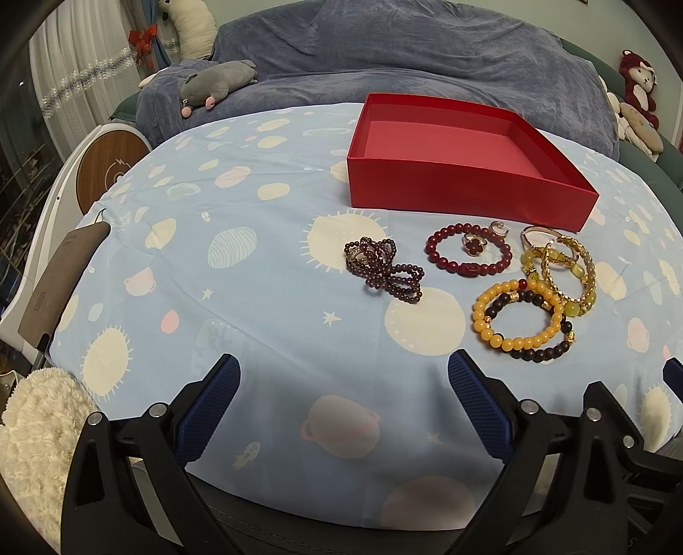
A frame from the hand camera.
Q1. Estimate depth: the point at [206, 235]. Tell me briefly.
A1. Roughly 21.7 centimeters from the viewpoint.

Q2. What's the z-distance of the point at [297, 319] from the camera? Tell me briefly.
A2. Roughly 15.7 centimeters from the viewpoint.

Q3. Depth-wise, which is further back, the point at [409, 379] or the point at [393, 132]? Tell me briefly.
A3. The point at [393, 132], by depth.

Q4. What depth would a depth sensor at the camera report for the point at [290, 156]? Tell me briefly.
A4. 29.9 centimeters.

Q5. Find the depth of the point at [251, 266]. Tell me briefly.
A5. It's 18.8 centimeters away.

